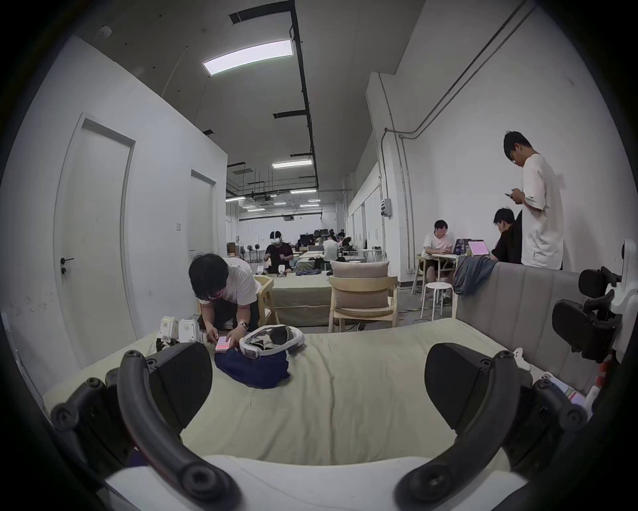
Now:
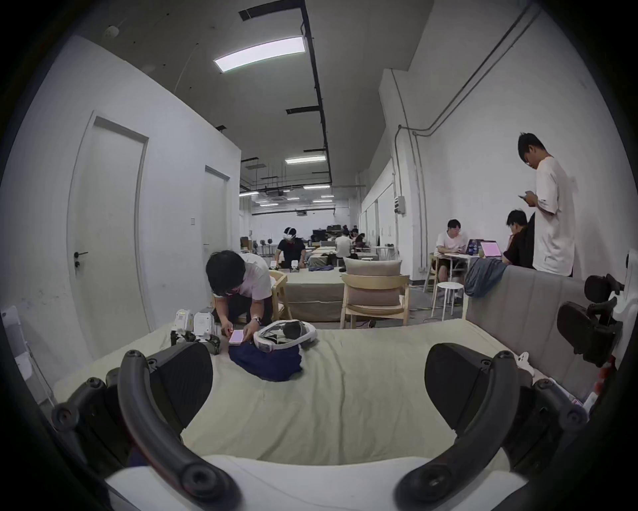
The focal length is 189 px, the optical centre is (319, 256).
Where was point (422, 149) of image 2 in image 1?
[408, 152]
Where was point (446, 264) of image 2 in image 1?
[434, 265]
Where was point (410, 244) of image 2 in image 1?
[398, 246]
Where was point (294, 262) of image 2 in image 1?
[281, 267]
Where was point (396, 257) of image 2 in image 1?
[384, 259]
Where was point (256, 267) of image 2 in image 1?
[239, 271]
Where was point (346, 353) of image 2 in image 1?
[335, 357]
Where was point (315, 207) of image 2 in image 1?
[302, 212]
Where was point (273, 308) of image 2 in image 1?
[260, 314]
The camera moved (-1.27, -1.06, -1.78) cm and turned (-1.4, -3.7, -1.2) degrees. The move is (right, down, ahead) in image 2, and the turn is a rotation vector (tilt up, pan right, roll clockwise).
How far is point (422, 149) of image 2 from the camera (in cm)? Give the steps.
Match in image 1: (408, 152)
Lens distortion: too large to triangulate
Depth by eye ≈ 315.4 cm
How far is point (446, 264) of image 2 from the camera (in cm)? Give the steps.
Match in image 1: (434, 265)
Lens distortion: too large to triangulate
Depth by eye ≈ 241.5 cm
